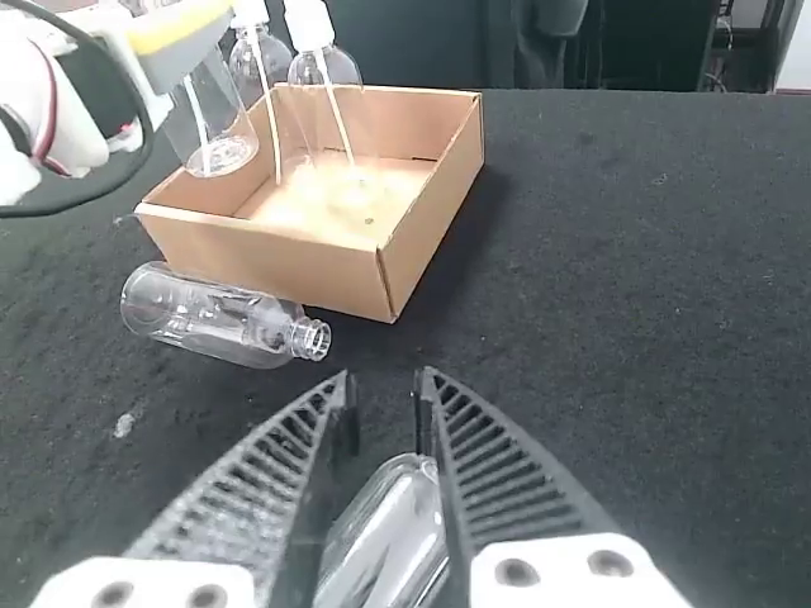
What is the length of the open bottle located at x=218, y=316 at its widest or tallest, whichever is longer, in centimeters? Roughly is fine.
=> 11 cm
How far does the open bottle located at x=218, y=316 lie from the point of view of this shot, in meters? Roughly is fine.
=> 0.27 m
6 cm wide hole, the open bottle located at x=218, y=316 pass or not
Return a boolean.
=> true
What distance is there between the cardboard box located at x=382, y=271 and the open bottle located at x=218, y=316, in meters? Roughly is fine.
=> 0.08 m
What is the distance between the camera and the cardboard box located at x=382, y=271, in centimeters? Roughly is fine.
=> 26 cm
